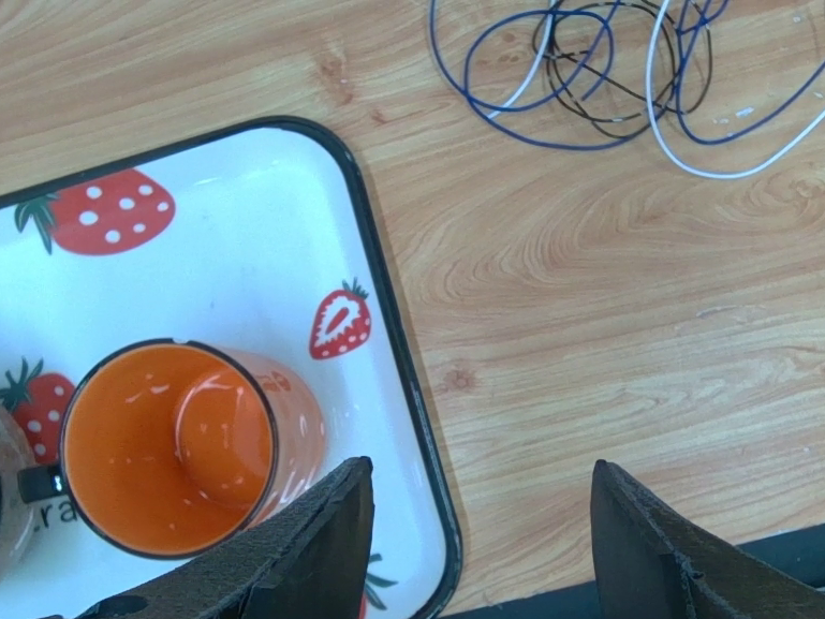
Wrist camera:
Q1. Poking the orange cup so it moves away from the image's vertical centre line: right or left side?
A1. Right.

Q2. Where would you grab the orange cup, its right or left side, to pull it in toward the middle of the image?
A2. Right.

